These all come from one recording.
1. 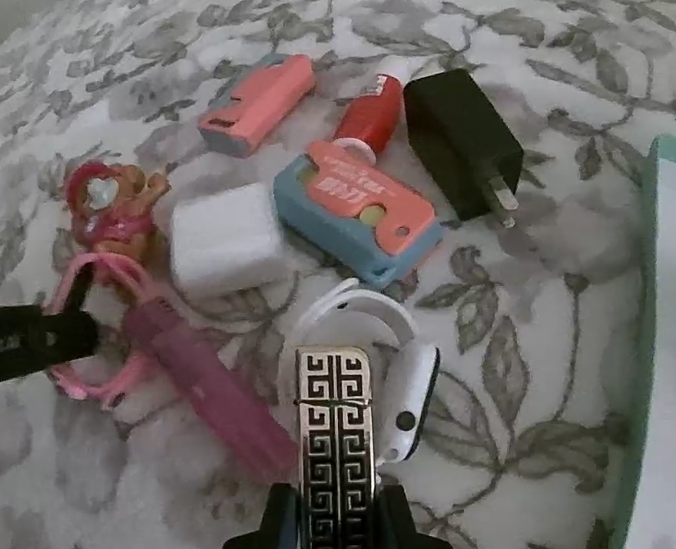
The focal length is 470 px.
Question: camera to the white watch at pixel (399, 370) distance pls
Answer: 0.146m.

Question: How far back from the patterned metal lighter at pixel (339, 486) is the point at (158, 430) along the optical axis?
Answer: 0.062m.

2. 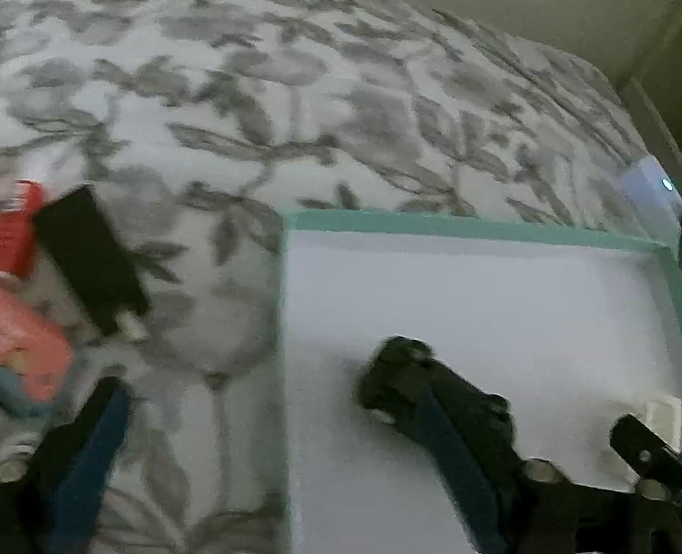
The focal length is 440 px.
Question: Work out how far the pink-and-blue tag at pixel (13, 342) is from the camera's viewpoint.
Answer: 0.134m.

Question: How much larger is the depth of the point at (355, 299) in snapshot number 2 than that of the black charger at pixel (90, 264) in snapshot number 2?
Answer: 0.060m.

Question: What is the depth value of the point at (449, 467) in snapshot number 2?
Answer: 0.086m.

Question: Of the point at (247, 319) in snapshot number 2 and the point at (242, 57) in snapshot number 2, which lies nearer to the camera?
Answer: The point at (247, 319) in snapshot number 2.

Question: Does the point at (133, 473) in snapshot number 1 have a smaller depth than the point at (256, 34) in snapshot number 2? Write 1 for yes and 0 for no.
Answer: 1

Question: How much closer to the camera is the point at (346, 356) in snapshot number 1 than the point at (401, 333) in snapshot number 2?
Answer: 0.074m.

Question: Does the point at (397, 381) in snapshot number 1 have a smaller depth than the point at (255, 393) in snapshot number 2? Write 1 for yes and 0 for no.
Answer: 1

